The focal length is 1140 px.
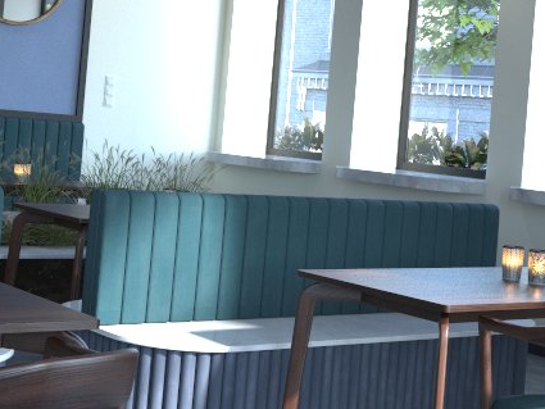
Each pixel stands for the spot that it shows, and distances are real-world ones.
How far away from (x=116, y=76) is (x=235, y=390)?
527 cm

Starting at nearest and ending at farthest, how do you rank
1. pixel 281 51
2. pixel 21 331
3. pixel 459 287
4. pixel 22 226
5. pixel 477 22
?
pixel 21 331, pixel 459 287, pixel 22 226, pixel 477 22, pixel 281 51

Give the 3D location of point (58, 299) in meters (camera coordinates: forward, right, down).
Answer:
(6.13, -1.15, 0.50)

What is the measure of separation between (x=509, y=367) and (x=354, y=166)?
348cm

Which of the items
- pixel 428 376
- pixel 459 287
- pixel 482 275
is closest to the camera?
pixel 459 287

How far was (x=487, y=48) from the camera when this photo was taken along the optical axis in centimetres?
798

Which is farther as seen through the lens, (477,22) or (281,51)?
(281,51)

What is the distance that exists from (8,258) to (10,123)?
2.96 metres

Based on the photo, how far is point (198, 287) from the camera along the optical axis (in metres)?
4.49

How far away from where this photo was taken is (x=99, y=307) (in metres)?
4.22

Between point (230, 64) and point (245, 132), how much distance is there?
1.99 feet

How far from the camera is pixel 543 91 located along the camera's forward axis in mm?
7157

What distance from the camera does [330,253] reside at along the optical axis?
490 cm

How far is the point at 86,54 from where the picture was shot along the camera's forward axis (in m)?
8.80

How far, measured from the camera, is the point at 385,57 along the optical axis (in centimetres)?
846

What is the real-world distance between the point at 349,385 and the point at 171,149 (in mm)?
5182

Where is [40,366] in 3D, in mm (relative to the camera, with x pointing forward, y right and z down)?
(2016, -406, 281)

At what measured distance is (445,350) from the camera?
340 cm

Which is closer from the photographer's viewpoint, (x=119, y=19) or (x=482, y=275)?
(x=482, y=275)

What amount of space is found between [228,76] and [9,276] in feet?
14.0

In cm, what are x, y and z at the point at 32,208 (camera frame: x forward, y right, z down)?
(548, -115, 2)

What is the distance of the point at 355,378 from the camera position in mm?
4498
